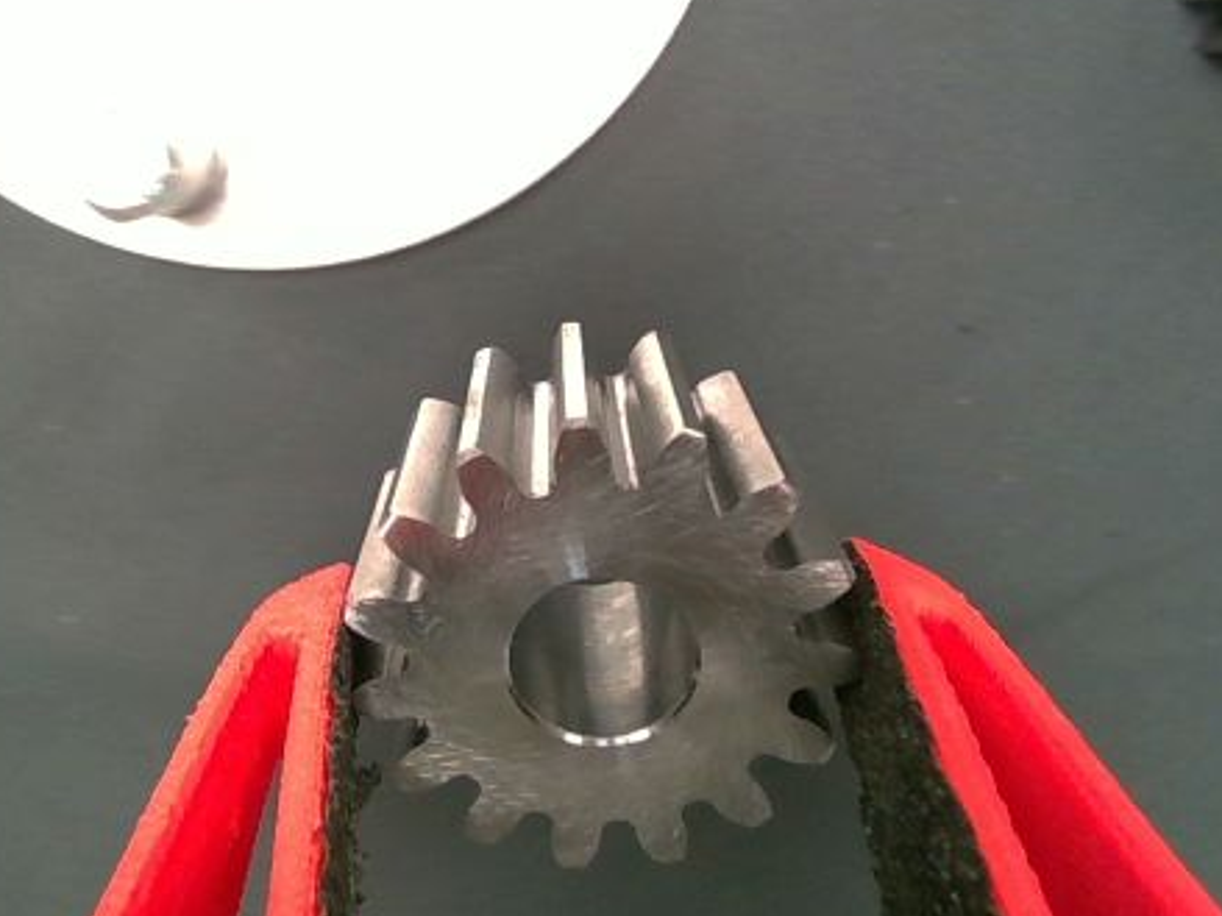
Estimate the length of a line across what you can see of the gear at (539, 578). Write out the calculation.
Real size ≈ 4.0 cm
Edge pixels: (371, 528), (851, 672)
Size in pixels = √((851 − 371)² + (672 − 528)²) = 501 px
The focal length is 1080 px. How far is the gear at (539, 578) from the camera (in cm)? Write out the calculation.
Depth = focal length × real size / size in pixels = 1080 × 4.0 / 501 = 8.6 cm
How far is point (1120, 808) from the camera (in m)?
0.07
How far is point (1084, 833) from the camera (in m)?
0.07
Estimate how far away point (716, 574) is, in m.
0.08
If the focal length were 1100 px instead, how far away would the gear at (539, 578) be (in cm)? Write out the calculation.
Depth = focal length × real size / size in pixels = 1100 × 4.0 / 501 = 8.8 cm
